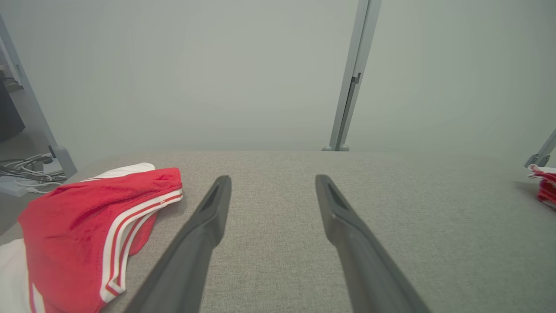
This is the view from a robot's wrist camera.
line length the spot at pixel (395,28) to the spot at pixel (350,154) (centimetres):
45.7
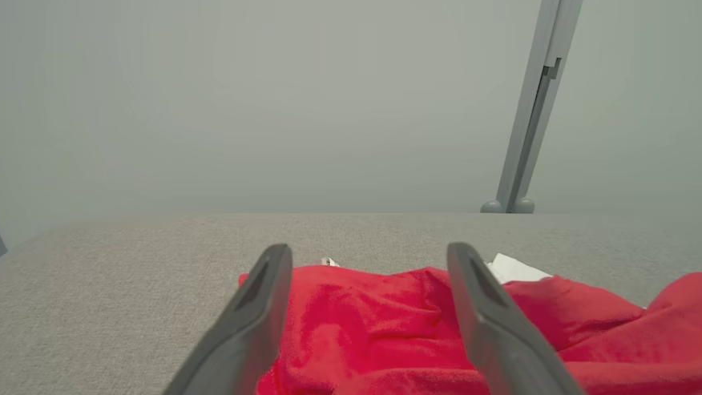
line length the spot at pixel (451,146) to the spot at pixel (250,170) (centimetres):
35.9
